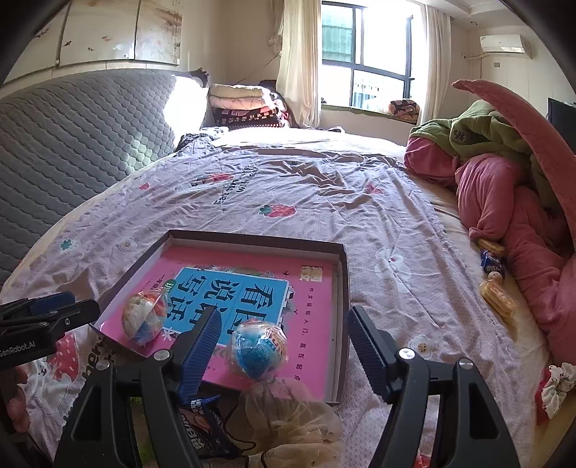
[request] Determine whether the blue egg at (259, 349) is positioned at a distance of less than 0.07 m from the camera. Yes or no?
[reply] No.
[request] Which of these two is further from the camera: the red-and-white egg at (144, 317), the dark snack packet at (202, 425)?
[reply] The red-and-white egg.
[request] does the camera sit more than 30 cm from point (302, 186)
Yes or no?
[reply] Yes.
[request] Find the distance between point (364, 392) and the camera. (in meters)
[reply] 0.171 m.
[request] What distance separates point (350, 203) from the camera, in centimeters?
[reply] 48.9 cm.
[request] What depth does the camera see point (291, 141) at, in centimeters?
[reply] 108.6 cm.
